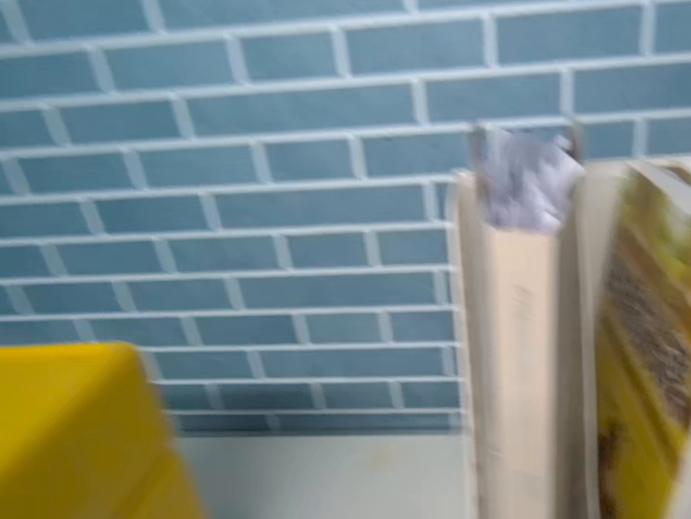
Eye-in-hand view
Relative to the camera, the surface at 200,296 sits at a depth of 629 millimeters.
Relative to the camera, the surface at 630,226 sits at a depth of 322 millimeters.
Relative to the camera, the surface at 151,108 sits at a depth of 563 millimeters.
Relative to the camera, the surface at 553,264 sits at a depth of 170 millimeters.
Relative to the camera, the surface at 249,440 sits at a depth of 626 millimeters.
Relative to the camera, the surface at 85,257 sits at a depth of 638 millimeters.
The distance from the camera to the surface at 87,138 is 589 millimeters.
